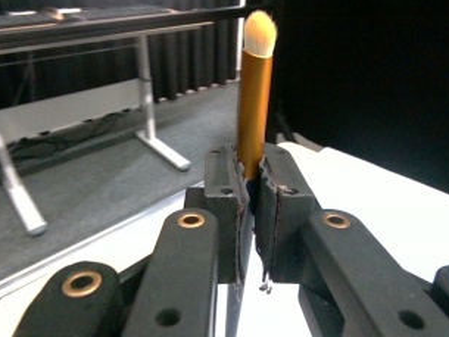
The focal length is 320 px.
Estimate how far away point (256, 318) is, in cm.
34.5
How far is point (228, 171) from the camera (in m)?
0.090
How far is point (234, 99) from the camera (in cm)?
260.1
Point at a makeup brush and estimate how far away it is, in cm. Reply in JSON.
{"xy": [259, 31], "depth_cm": 7.6}
